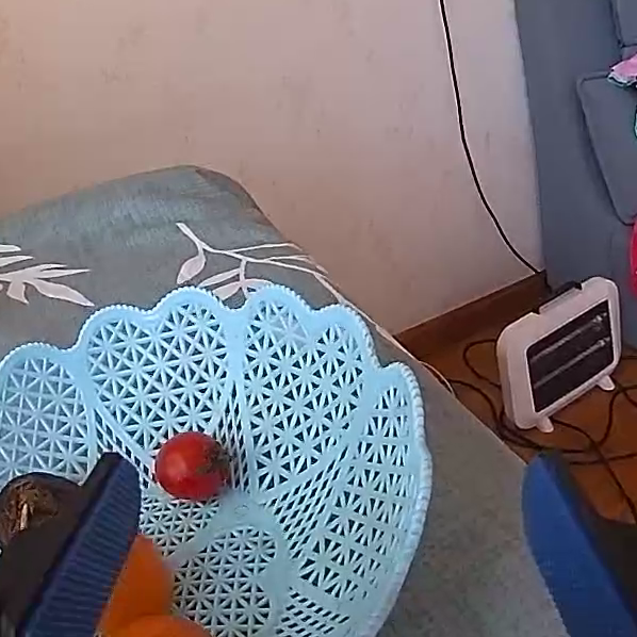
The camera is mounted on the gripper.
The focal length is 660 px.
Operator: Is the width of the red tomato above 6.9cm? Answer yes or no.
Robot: no
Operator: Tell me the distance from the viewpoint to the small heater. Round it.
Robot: 124cm
